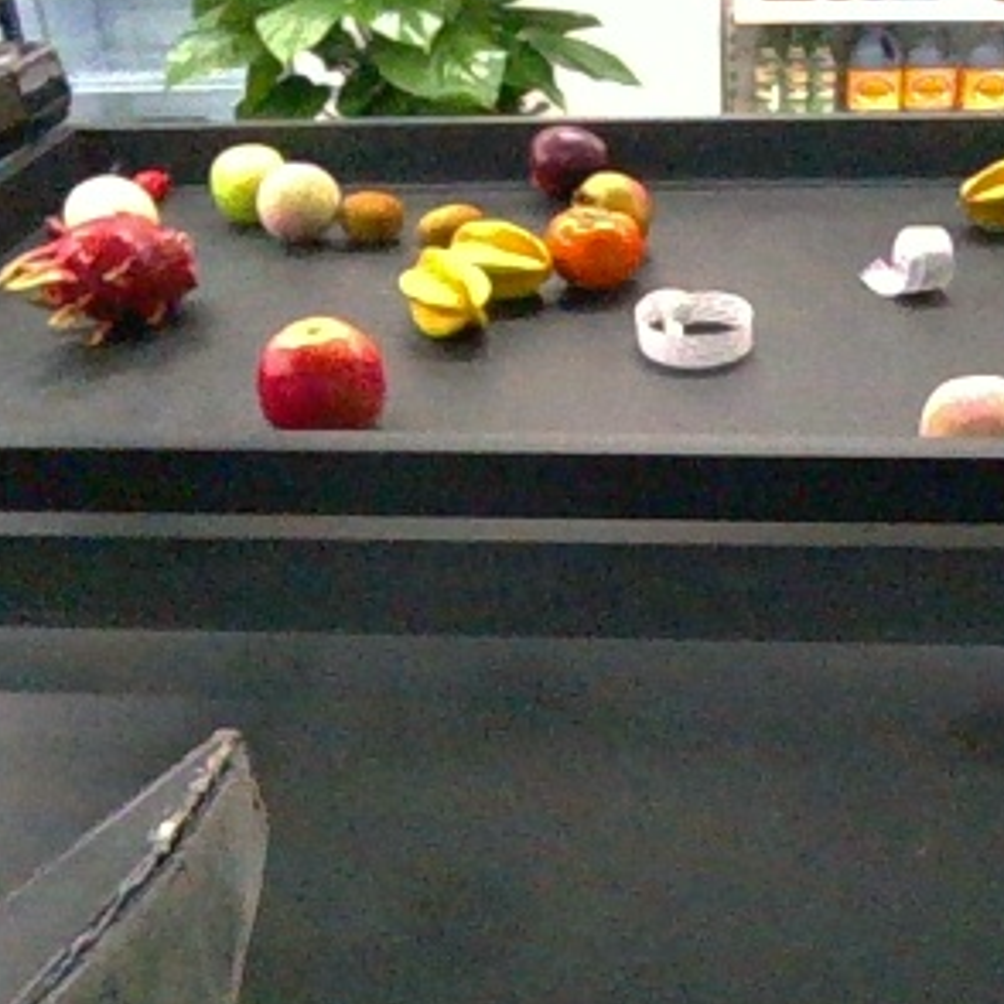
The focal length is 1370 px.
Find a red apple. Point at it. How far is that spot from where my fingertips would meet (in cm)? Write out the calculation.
Where the fingertips would meet: at (784, 765), depth ~ 10.0 cm
Red apple: at (322, 377), depth ~ 102.4 cm
Ahead = object depth - fingertip depth = 102.4 - 10.0 = 92.4 cm
Right of the fingertips ~ -27.5 cm
Down from the fingertips ~ -8.5 cm
Distance = sqrt(ahead**2 + right**2 + down**2) = sqrt(92.4**2 + (-27.5)**2 + (-8.5)**2) = 96.8 cm
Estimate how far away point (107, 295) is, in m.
1.210
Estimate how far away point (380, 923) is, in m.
0.643
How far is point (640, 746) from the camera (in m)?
0.741
